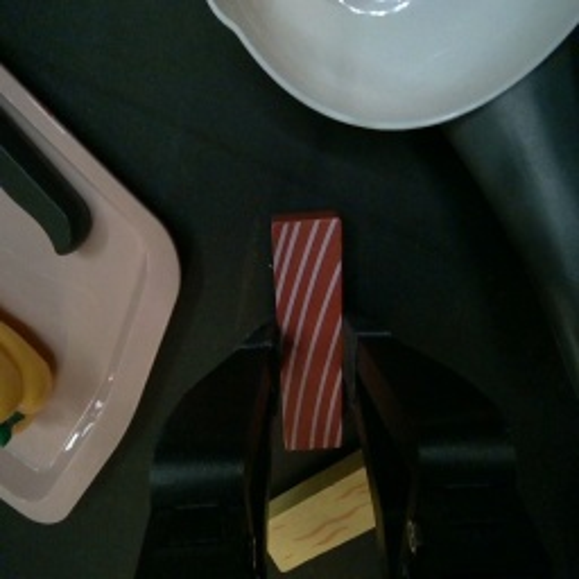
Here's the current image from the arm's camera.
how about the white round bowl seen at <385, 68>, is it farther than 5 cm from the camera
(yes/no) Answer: Yes.
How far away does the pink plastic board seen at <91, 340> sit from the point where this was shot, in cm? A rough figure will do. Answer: About 17 cm.
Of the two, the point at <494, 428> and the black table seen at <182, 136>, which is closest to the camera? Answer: The point at <494, 428>.
